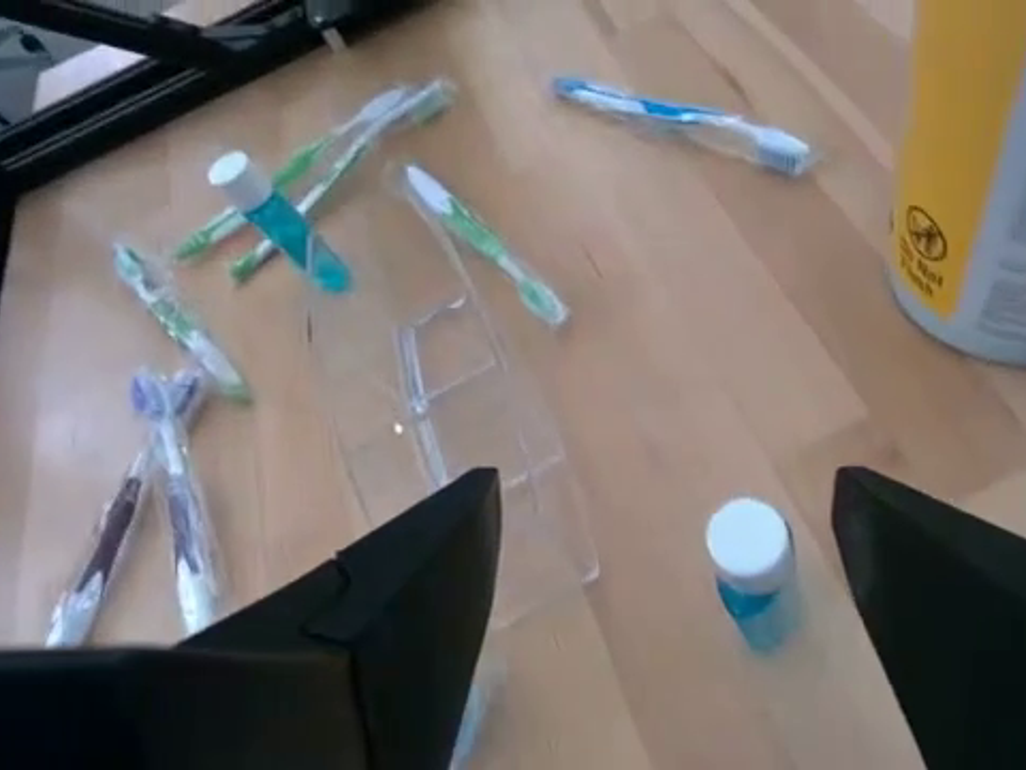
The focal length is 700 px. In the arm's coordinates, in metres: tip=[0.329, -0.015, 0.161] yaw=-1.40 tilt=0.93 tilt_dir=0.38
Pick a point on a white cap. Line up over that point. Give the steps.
White cap: pixel (749, 531)
Spot straight below the gripper: (766, 668)
Error right in the image ≈ 0.004 m
Error up in the image ≈ 0.023 m
Image right, in the arm's axes = (cos(yaw), sin(yaw)) = (cos(-1.40), sin(-1.40)) = (0.170, -0.985)
Image up, in the arm's axes = (-sin(yaw), cos(yaw)) = (0.985, 0.170)
Move = error right * image right + error up * image up = 0.004 * (0.170, -0.985) + 0.023 * (0.985, 0.170) = (0.023, 0.000) m
Target = tip + move = (0.329, -0.015) + (0.023, 0.000) = (0.352, -0.015) m
Length of the move = sqrt(0.023^2 + 0.000^2) = 0.023 m
Already lined up (within 0.02 m)? 0.023 >= 0.02, so no
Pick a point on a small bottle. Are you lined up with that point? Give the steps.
Small bottle: pixel (236, 174)
Spot straight below the gripper: (766, 668)
Error right in the image ≈ -0.227 m
Error up in the image ≈ 0.221 m
Image right, in the arm's axes = (cos(yaw), sin(yaw)) = (cos(-1.40), sin(-1.40)) = (0.170, -0.985)
Image up, in the arm's axes = (-sin(yaw), cos(yaw)) = (0.985, 0.170)
Move = error right * image right + error up * image up = -0.227 * (0.170, -0.985) + 0.221 * (0.985, 0.170) = (0.179, 0.261) m
Target = tip + move = (0.329, -0.015) + (0.179, 0.261) = (0.508, 0.246) m
Length of the move = sqrt(0.179^2 + 0.261^2) = 0.316 m
Lined up (within 0.02 m)? 0.316 >= 0.02, so no
